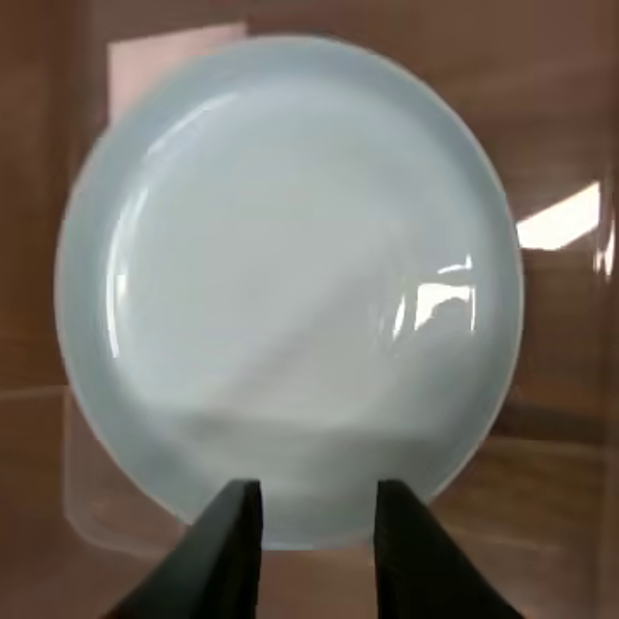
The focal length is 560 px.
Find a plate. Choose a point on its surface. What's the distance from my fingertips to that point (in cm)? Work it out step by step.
Where the fingertips would meet: pixel (306, 512), depth ~ 9.5 cm
Plate: pixel (286, 274), depth ~ 21.2 cm
Ahead = object depth - fingertip depth = 21.2 - 9.5 = 11.7 cm
Right of the fingertips ~ -0.8 cm
Down from the fingertips ~ -4.7 cm
Total distance = sqrt(ahead**2 + right**2 + down**2) = sqrt(11.7**2 + (-0.8)**2 + (-4.7)**2) = 12.6 cm
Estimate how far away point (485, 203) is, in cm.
17.8
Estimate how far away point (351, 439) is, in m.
0.204
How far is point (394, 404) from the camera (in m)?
0.198
